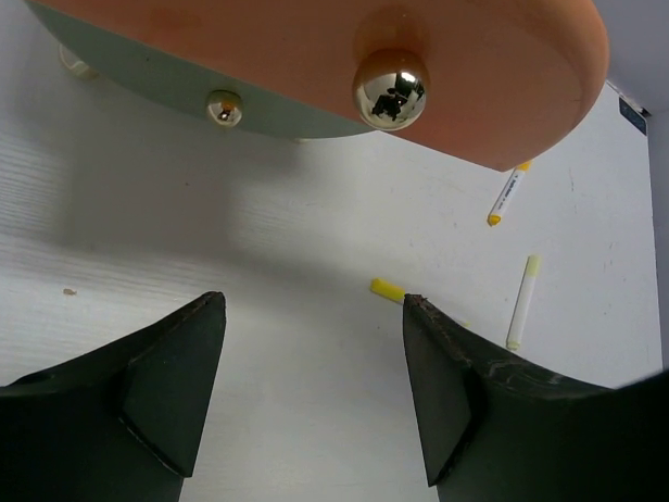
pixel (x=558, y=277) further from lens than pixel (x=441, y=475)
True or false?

true

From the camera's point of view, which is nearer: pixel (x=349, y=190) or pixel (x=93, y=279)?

pixel (x=93, y=279)

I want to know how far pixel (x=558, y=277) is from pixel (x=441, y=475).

52.7 cm

